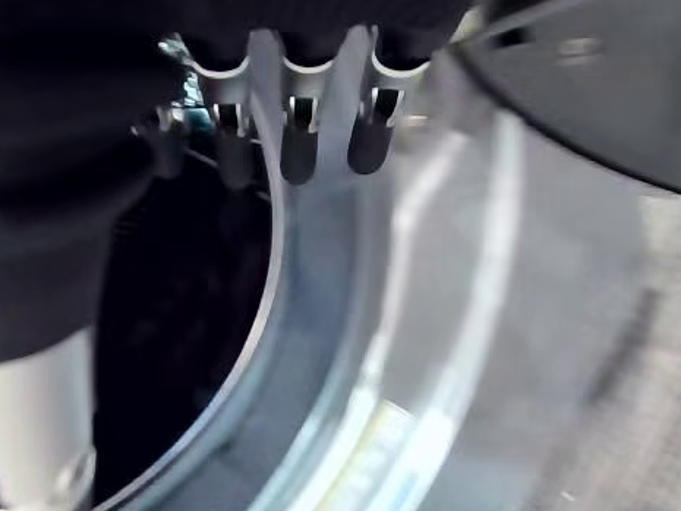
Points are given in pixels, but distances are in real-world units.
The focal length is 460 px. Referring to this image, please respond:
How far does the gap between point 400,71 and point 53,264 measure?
0.105 m

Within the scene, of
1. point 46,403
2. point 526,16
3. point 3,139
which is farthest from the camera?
point 526,16

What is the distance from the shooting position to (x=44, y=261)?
0.056 m

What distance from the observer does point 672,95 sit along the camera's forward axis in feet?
0.571

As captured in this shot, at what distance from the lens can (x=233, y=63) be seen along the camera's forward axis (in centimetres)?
13.4

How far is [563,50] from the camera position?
0.175 metres

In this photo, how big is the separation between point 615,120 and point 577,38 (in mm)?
39

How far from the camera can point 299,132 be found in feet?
0.534

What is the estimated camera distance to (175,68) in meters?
0.060

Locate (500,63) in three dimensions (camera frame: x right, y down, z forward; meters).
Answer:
(0.061, -0.074, 0.187)

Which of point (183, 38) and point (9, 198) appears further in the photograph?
point (183, 38)

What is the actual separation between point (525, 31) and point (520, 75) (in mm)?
19

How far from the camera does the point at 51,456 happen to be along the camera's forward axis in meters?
0.075

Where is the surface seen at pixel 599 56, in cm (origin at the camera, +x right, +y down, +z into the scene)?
(8.8, -6.8, 17.1)

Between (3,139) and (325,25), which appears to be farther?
(325,25)

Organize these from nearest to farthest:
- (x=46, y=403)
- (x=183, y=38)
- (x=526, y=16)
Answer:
(x=46, y=403) < (x=183, y=38) < (x=526, y=16)

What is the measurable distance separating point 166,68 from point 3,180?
0.079 ft

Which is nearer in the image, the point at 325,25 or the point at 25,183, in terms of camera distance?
the point at 25,183

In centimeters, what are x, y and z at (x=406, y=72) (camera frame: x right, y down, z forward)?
(1.8, -5.1, 13.1)

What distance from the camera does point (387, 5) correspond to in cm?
7.5

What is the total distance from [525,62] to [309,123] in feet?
0.283

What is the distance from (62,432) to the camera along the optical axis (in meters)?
0.074
